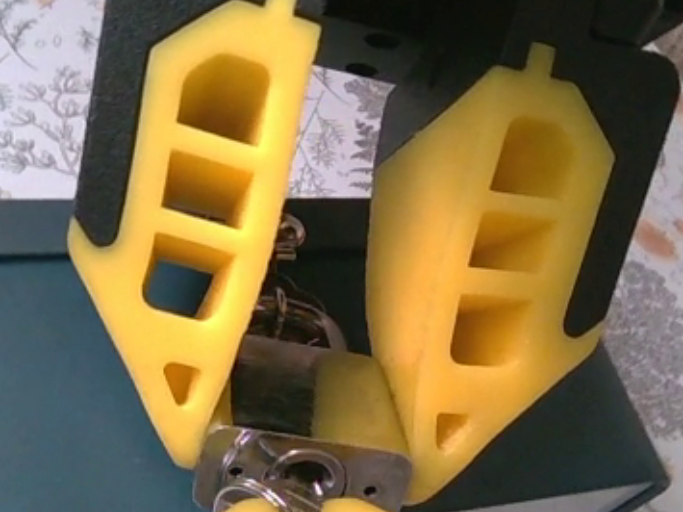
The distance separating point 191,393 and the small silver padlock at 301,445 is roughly 0.016 meters.
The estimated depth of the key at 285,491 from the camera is 0.099 meters.
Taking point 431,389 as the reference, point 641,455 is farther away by 0.057 meters.
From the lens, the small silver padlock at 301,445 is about 0.101 meters away.
